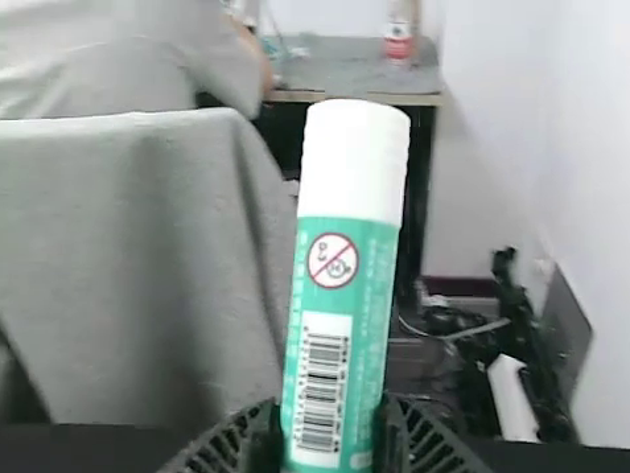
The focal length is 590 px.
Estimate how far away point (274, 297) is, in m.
0.637
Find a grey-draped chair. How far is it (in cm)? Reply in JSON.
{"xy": [103, 264], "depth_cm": 56.9}
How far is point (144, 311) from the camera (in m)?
0.600
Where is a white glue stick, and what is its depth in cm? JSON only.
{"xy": [341, 291], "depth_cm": 12.6}
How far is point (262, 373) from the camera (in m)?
0.633
